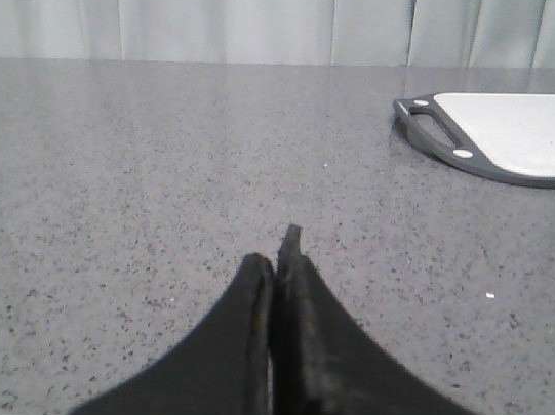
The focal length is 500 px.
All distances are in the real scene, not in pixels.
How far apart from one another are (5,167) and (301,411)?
383mm

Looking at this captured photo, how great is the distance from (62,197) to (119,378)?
0.18 meters

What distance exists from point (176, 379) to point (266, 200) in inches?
11.06

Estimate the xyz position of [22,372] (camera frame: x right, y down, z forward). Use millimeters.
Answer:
(-102, 66, 209)

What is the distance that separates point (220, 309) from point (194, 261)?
18.9 cm

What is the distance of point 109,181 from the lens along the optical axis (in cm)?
37.0

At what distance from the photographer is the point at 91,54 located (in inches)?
29.54

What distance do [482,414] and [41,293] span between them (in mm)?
205

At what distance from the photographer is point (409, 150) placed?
0.44 metres

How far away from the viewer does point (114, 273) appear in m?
0.27

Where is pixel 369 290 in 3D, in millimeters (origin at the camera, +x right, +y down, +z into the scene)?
(47, 42, 258)

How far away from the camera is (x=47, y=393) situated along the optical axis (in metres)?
0.20

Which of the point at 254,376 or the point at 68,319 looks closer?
the point at 254,376

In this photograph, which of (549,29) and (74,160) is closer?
(74,160)

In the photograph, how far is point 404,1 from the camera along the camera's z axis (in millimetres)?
705

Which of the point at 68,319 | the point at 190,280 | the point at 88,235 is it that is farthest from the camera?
the point at 88,235

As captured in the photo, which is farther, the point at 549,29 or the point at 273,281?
the point at 549,29

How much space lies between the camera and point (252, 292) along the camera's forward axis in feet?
0.33

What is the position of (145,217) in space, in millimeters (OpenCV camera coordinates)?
(-85, 6, 324)

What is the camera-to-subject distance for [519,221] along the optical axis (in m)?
0.32

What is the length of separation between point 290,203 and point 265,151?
10.0 cm

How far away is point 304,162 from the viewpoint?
0.41 meters

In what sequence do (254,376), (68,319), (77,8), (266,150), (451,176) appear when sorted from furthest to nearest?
1. (77,8)
2. (266,150)
3. (451,176)
4. (68,319)
5. (254,376)
